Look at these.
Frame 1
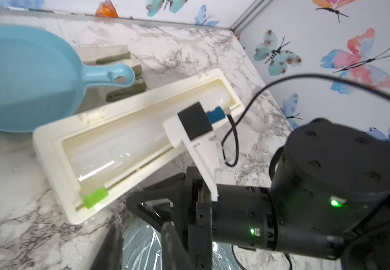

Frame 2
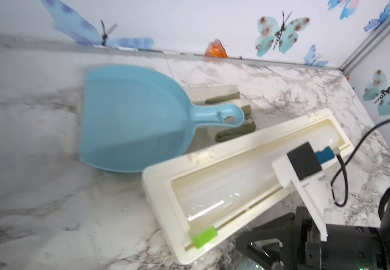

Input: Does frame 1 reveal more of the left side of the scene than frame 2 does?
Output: No
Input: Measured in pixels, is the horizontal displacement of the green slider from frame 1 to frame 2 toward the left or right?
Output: Right
